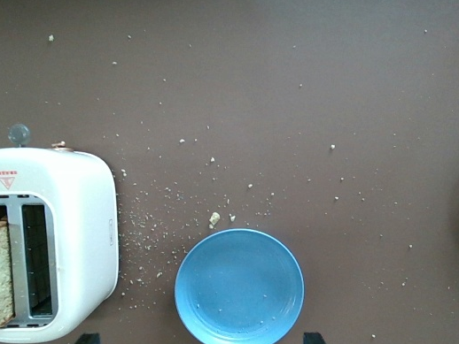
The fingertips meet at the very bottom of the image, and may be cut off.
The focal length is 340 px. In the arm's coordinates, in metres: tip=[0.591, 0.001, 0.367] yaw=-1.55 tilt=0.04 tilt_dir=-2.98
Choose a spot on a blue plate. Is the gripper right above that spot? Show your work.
Blue plate: at (240, 284)
Going straight down, the gripper lands at: (216, 220)
Gap right in the picture ~ 0.036 m
Gap up in the picture ~ -0.102 m
Picture right, in the arm's axes = (cos(yaw), sin(yaw)) = (cos(-1.55), sin(-1.55)) = (0.021, -1.000)
Picture up, in the arm's axes = (-sin(yaw), cos(yaw)) = (1.000, 0.021)
Move = gap right * picture right + gap up * picture up = 0.036 * (0.021, -1.000) + (-0.102) * (1.000, 0.021) = (-0.101, -0.038) m
Goal = tip + move = (0.591, 0.001) + (-0.101, -0.038) = (0.490, -0.037) m
Length of the move = sqrt((-0.101)**2 + (-0.038)**2) = 0.108 m
Lined up (within 0.02 m)? 0.108 >= 0.02, so no
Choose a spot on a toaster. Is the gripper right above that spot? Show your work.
Toaster: at (53, 193)
Going straight down, the gripper lands at: (216, 220)
Gap right in the picture ~ -0.170 m
Gap up in the picture ~ 0.058 m
Picture right, in the arm's axes = (cos(yaw), sin(yaw)) = (cos(-1.55), sin(-1.55)) = (0.021, -1.000)
Picture up, in the arm's axes = (-sin(yaw), cos(yaw)) = (1.000, 0.021)
Move = gap right * picture right + gap up * picture up = -0.170 * (0.021, -1.000) + 0.058 * (1.000, 0.021) = (0.054, 0.171) m
Goal = tip + move = (0.591, 0.001) + (0.054, 0.171) = (0.645, 0.172) m
Length of the move = sqrt(0.054**2 + 0.171**2) = 0.179 m
Lined up (within 0.02 m)? 0.179 >= 0.02, so no
